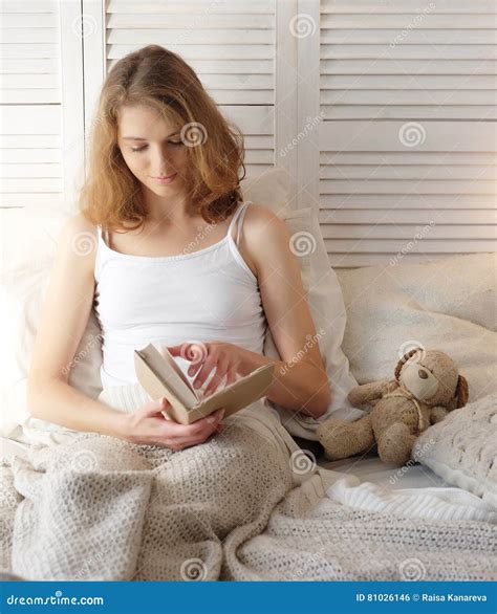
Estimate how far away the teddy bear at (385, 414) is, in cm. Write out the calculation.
Edge pixels: (333, 460), (443, 352)
Real size ≈ 27.0 cm
Size in pixels = √((443 − 333)² + (460 − 352)²) = 154 px
Focal length ≈ 930 px
Depth = focal length × real size / size in pixels = 930 × 27.0 / 154 = 163.1 cm
